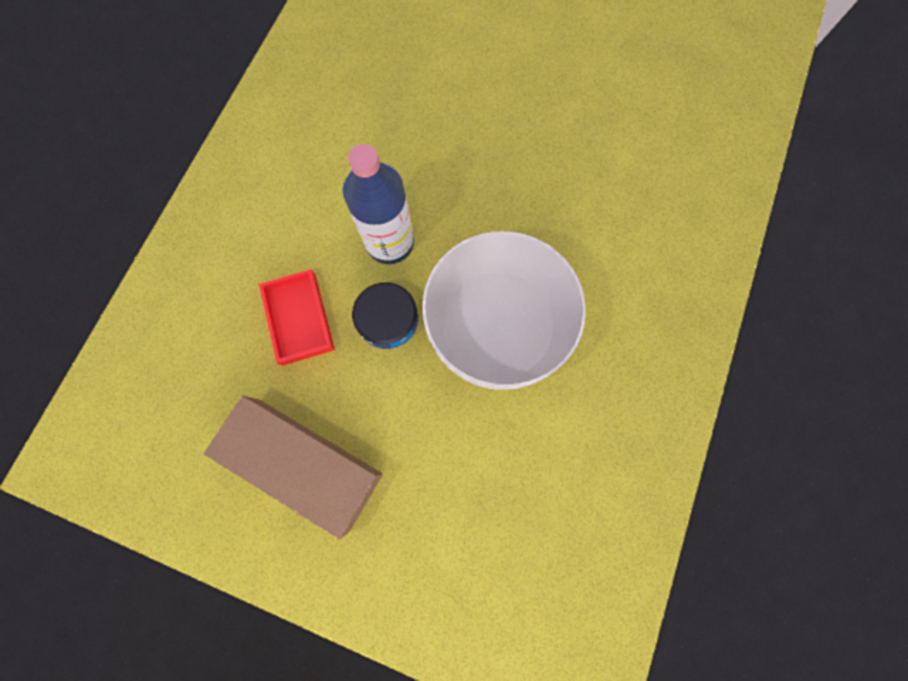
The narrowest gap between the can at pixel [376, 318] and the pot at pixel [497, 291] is 0.017 meters.
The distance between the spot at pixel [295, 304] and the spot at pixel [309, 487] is 0.247 meters.
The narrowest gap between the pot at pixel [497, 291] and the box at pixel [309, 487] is 0.150 meters.
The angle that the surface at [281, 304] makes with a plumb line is 90°.
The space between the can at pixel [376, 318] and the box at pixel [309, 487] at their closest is 0.134 meters.
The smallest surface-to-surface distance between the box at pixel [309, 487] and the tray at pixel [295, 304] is 0.052 meters.
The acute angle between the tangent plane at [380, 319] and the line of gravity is 90°.
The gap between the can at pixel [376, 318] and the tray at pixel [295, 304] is 0.037 meters.
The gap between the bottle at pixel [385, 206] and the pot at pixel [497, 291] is 0.063 meters.
